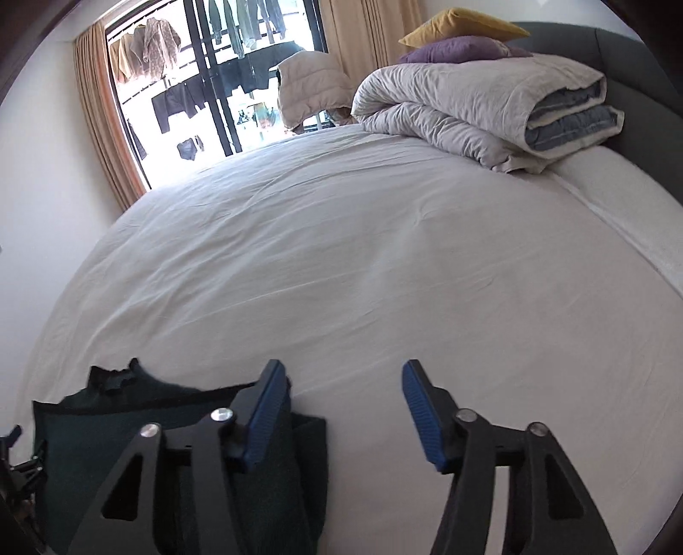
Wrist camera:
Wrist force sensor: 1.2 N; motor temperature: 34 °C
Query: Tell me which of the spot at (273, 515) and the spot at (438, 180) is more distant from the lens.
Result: the spot at (438, 180)
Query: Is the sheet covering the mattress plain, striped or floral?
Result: Plain
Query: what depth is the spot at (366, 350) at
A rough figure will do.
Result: 0.23m
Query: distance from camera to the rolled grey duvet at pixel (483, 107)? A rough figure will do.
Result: 0.44m
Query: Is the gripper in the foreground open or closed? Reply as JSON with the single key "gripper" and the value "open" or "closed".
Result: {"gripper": "open"}
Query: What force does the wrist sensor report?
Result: 1.2 N
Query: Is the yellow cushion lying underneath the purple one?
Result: No, it is on top.
